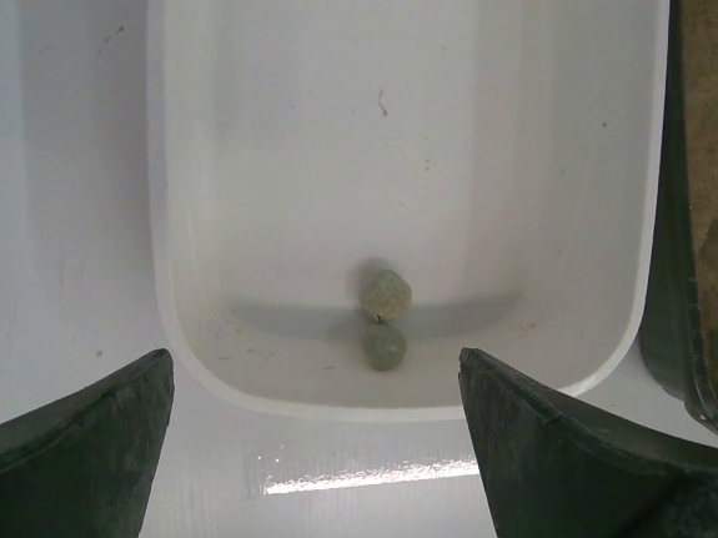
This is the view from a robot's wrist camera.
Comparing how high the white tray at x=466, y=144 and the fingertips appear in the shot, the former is higher.
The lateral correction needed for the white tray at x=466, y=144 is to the right.
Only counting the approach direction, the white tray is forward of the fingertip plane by 21 cm.
